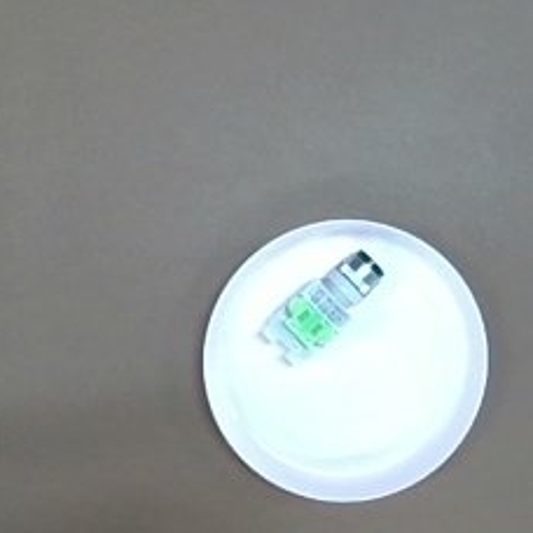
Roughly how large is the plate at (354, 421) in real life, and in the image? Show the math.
Physical span ≈ 18.4 cm
Opposite edges: (204, 361), (487, 361)
Span in the image = 487 - 204 = 283 px
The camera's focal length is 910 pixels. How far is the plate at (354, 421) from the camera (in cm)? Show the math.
Depth = focal length × physical span / span in the image = 910 × 18.4 / 283 = 59.2 cm
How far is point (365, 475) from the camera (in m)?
0.601
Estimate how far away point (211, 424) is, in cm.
60.9
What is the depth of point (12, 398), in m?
0.610
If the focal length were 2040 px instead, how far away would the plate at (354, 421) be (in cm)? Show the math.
Depth = focal length × physical span / span in the image = 2040 × 18.4 / 283 = 132.6 cm
